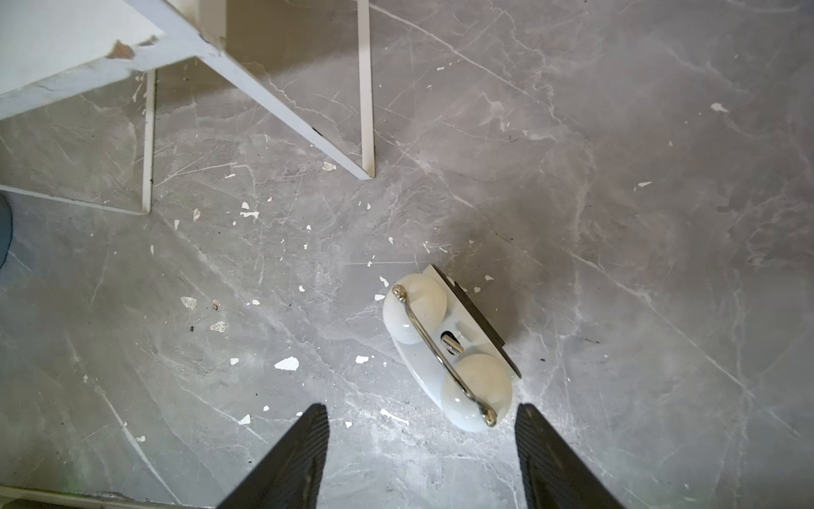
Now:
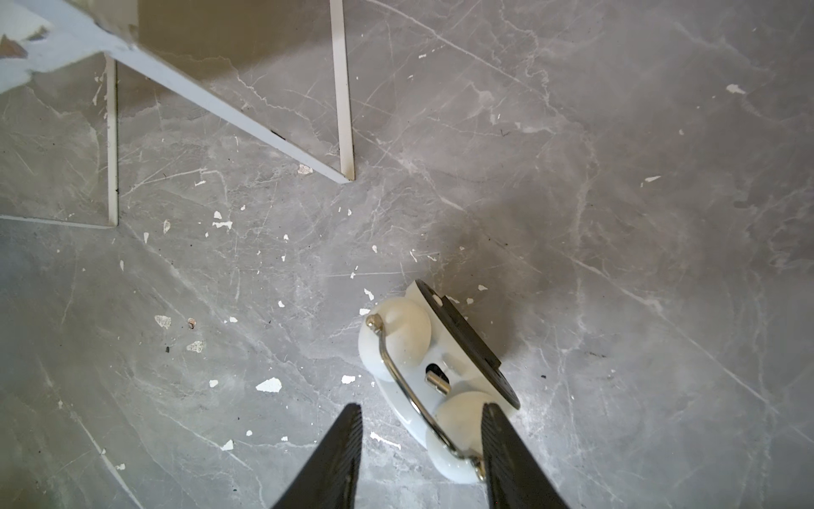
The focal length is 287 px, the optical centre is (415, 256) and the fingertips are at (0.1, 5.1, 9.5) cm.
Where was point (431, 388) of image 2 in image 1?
[447, 348]
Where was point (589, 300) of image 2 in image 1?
[585, 291]
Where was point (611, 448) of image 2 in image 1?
[603, 427]
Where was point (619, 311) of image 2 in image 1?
[612, 301]
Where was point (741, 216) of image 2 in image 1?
[722, 219]
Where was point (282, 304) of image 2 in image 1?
[302, 289]
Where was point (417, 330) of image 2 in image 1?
[435, 301]
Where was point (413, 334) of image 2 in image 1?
[432, 303]
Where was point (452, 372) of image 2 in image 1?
[464, 338]
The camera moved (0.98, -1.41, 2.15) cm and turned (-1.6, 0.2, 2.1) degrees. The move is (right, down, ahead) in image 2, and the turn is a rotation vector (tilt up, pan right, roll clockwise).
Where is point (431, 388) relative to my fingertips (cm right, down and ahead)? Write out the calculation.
In image 1: (447, 348)
Lens distortion: small
With the camera's turn undone = (447, 348) rotated by (1.6, -0.2, -2.1) degrees = (449, 338)
Shift in y = 338 - 388 = -50 px
Pixels from centre = 338 - 256 = 82 px
Depth = (focal length · move down - pixels from centre · move ahead) / shift = (287 · (-1.41) - 82 · 2.15) / (-50) = (-404.67 - 176.3) / (-50) = -580.97 / (-50) = 11.6 cm
Right of the camera ≈ 0.6 cm
Down from the camera ≈ 5.0 cm
Offset = (right, down, depth) - fingertips = (0.6, 5.0, 11.6) - (0.1, 5.1, 9.5) = (0.5, -0.1, 2.1) cm
If I closed now, would that point be between the fingertips? no
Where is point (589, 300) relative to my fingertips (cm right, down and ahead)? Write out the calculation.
In image 1: (585, 291)
Lens distortion: small
With the camera's turn undone = (585, 291) rotated by (1.6, -0.2, -2.1) degrees = (584, 277)
Shift in y = 277 - 300 = -23 px
Pixels from centre = 277 - 256 = 21 px
Depth = (focal length · move down - pixels from centre · move ahead) / shift = (287 · (-1.41) - 21 · 2.15) / (-23) = (-404.67 - 45.15) / (-23) = -449.82 / (-23) = 19.6 cm
Right of the camera ≈ 11.8 cm
Down from the camera ≈ 2.8 cm
Offset = (right, down, depth) - fingertips = (11.8, 2.8, 19.6) - (0.1, 5.1, 9.5) = (11.7, -2.3, 10.1) cm
If I closed now, would that point be between the fingertips? no
